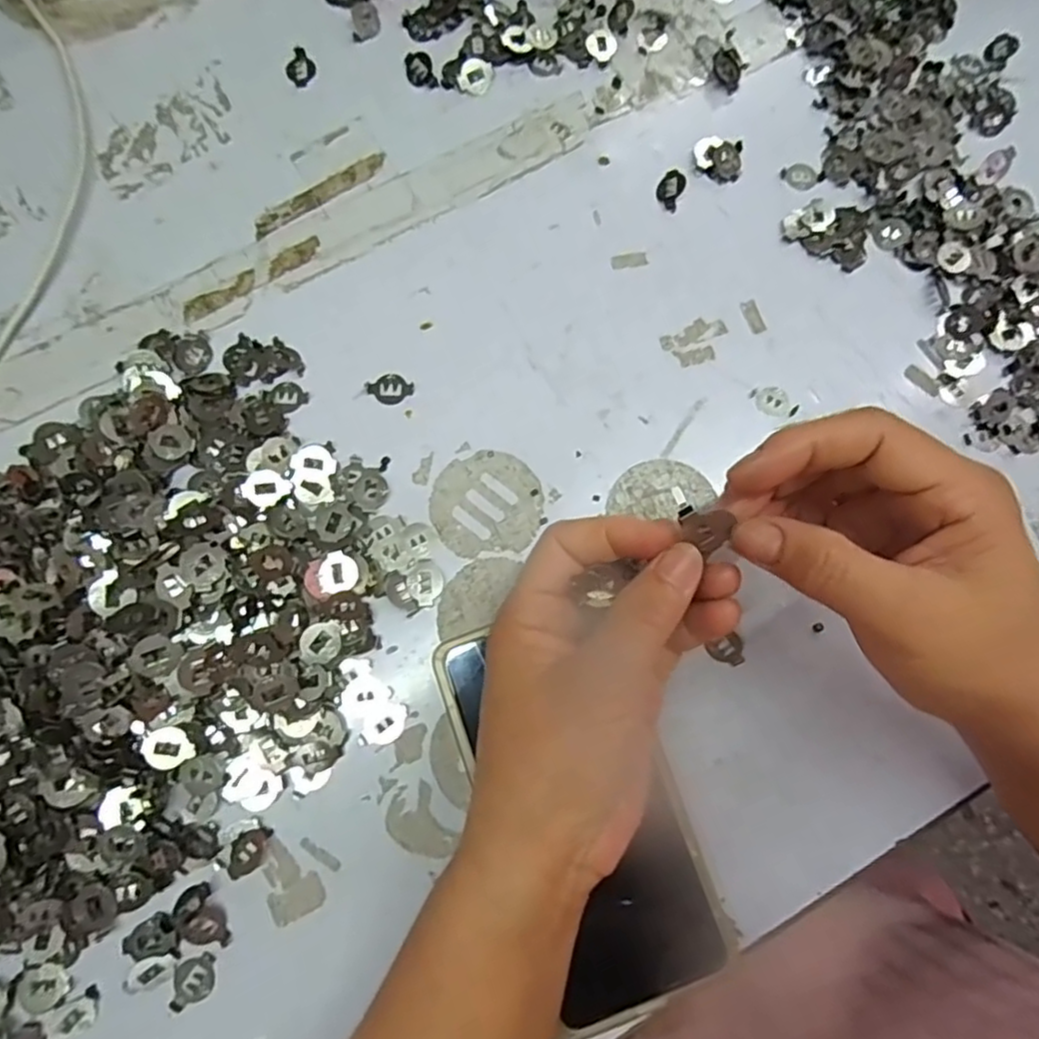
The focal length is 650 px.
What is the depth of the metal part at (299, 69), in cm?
36.0
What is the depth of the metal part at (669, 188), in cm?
34.8
